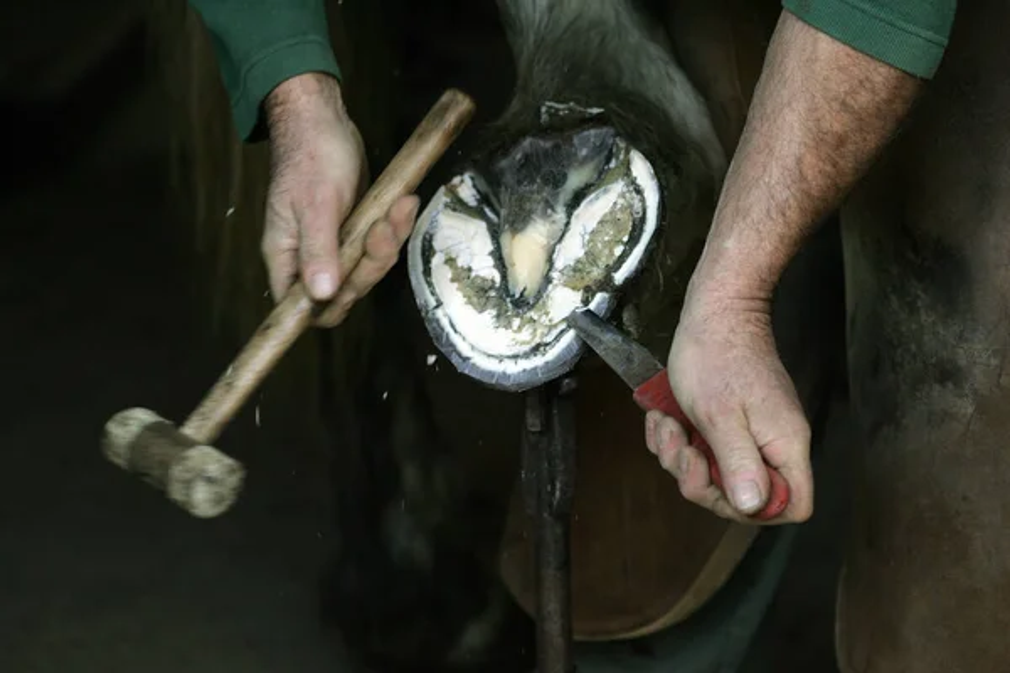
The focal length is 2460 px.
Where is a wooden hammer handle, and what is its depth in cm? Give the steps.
Pixel: (350, 254)
Opposite edges: (196, 439), (465, 96)
Apparent span = √((465 - 196)² + (439 - 96)²) = 436 px
Physical span ≈ 28.4 cm
Distance = focal length × physical span / apparent span = 2460 × 28.4 / 436 = 160.2 cm
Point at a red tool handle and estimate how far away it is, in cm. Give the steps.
Pixel: (670, 408)
Opposite edges: (642, 384), (783, 508)
Apparent span = √((783 - 642)² + (508 - 384)²) = 188 px
Physical span ≈ 11.2 cm
Distance = focal length × physical span / apparent span = 2460 × 11.2 / 188 = 146.6 cm
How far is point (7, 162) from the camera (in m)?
1.934
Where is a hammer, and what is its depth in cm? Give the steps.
Pixel: (266, 345)
Opposite edges: (155, 487), (468, 96)
Apparent span = √((468 - 155)² + (487 - 96)²) = 501 px
Physical span ≈ 31.5 cm
Distance = focal length × physical span / apparent span = 2460 × 31.5 / 501 = 154.7 cm
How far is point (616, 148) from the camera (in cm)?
158.3
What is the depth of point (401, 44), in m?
1.939
